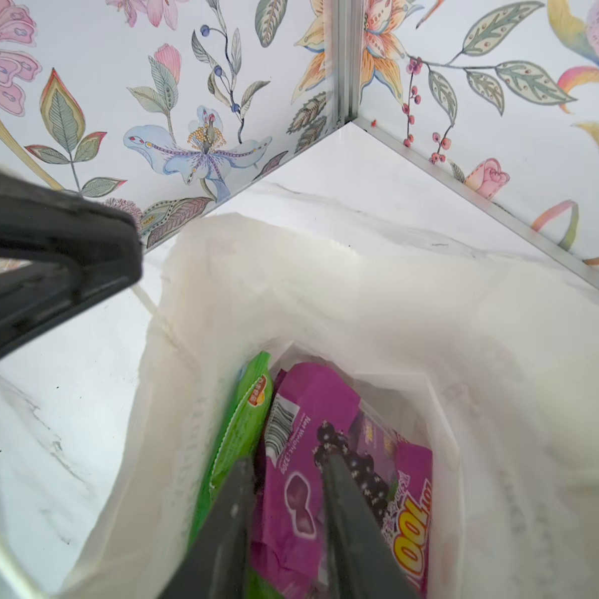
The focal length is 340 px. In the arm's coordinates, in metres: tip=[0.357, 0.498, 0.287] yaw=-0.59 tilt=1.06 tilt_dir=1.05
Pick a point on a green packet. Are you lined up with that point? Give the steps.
Green packet: at (237, 415)
Where the gripper would land if it went straight down: (321, 512)
Offset right in the image ≈ -0.048 m
Offset up in the image ≈ 0.046 m
Image right, in the arm's axes = (cos(yaw), sin(yaw)) = (cos(-0.59), sin(-0.59)) = (0.831, -0.556)
Image up, in the arm's axes = (-sin(yaw), cos(yaw)) = (0.556, 0.831)
Move = offset right × image right + offset up × image up = -0.048 × (0.831, -0.556) + 0.046 × (0.556, 0.831) = (-0.014, 0.065) m
Target = tip + move = (0.357, 0.498) + (-0.014, 0.065) = (0.343, 0.563) m
Length of the move = √((-0.014)² + 0.065²) = 0.066 m
Lined up (within 0.02 m)? 0.066 ≥ 0.02, so no
